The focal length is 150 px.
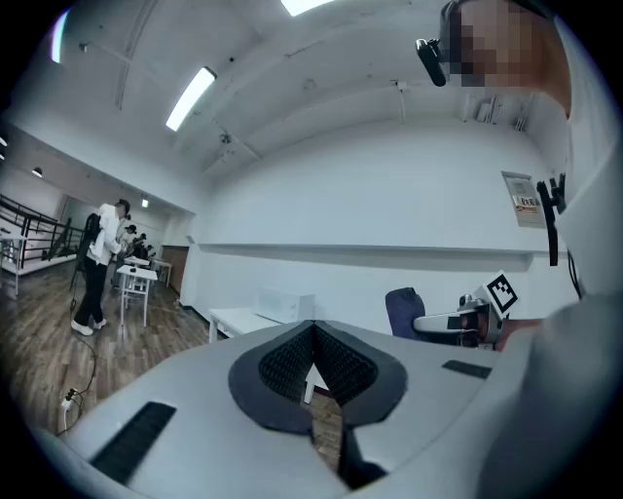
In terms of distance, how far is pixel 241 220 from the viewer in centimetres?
205.2

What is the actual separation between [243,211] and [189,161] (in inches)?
88.27

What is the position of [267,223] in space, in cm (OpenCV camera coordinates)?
(-56.4, -31.2, 176.3)

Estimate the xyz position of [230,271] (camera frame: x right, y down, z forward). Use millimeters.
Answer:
(-1326, 365, 2168)

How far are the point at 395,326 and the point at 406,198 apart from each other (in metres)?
1.235

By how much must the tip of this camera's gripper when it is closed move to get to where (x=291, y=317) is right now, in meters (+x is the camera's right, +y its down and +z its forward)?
(-0.168, 0.467, 0.939)

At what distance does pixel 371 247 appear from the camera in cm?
120.6

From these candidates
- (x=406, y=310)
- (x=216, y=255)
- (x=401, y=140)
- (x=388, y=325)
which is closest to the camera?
(x=406, y=310)

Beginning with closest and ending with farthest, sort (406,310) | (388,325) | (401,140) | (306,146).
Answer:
(406,310) → (388,325) → (401,140) → (306,146)

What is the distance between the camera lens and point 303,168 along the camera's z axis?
1734 millimetres

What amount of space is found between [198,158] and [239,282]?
2.989 metres

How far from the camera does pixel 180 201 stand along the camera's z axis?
243.0 centimetres

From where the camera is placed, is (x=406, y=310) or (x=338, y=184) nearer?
(x=406, y=310)

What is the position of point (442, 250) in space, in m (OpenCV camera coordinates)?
(1.061, 0.018, 0.972)

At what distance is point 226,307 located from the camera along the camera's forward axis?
204.0 cm

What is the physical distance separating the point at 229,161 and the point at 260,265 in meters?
2.237

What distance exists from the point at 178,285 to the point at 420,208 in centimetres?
549.3

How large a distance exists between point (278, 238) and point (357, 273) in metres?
0.915

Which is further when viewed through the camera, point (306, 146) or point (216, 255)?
point (216, 255)

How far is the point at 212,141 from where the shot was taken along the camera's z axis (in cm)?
209.9

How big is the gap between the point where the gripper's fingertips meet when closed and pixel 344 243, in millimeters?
1177

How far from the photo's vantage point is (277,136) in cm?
188.1

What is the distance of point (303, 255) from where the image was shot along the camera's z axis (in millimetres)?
1605

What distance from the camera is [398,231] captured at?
3.512 feet

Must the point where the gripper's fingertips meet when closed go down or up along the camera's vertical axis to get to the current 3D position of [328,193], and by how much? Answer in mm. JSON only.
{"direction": "up", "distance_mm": 626}

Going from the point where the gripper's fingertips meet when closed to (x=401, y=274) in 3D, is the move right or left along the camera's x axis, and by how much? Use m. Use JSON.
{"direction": "right", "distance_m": 0.743}

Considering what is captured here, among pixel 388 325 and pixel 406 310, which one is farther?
pixel 388 325
